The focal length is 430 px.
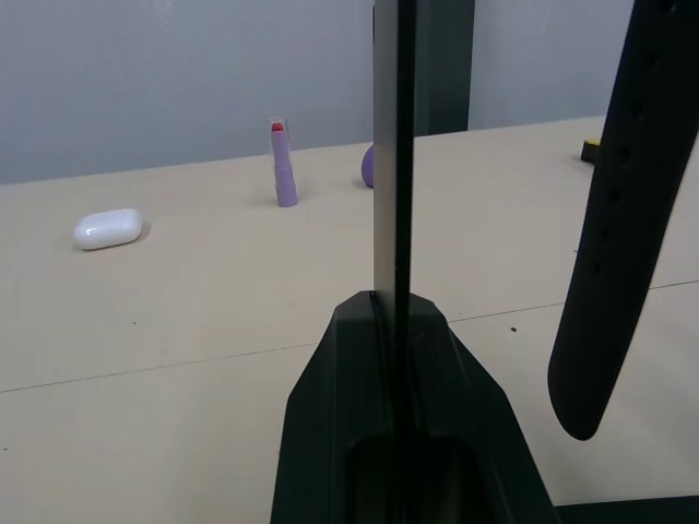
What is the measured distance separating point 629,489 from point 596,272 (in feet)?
0.372

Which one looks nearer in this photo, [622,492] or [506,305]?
[622,492]

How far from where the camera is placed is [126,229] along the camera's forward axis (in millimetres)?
356

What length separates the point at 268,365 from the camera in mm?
214

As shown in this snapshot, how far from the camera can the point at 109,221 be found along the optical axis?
359 millimetres

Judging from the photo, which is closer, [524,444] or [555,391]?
[524,444]

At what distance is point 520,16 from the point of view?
2.312 feet

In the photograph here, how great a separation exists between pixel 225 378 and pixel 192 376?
0.018 m

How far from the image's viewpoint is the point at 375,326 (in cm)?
7.8

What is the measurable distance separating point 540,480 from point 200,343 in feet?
0.678

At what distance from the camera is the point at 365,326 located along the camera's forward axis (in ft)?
0.256

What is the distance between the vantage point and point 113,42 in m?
0.651

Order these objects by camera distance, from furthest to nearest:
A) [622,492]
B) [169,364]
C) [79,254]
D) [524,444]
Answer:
[79,254]
[169,364]
[622,492]
[524,444]

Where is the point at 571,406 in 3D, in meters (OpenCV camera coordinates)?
(0.045, 0.029, 0.085)

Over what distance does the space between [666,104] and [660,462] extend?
147 millimetres

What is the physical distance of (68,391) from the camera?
0.208m

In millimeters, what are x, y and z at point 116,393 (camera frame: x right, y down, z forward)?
(-111, 65, 205)

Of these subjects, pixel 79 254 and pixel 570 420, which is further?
pixel 79 254

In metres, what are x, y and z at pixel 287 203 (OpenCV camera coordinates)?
(-0.055, -0.052, 0.400)

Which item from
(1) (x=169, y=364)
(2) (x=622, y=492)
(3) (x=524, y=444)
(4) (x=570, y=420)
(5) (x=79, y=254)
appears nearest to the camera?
(3) (x=524, y=444)

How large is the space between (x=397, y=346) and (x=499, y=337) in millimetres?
170

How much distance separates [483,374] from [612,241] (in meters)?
0.032

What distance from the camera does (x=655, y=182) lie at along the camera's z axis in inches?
2.61
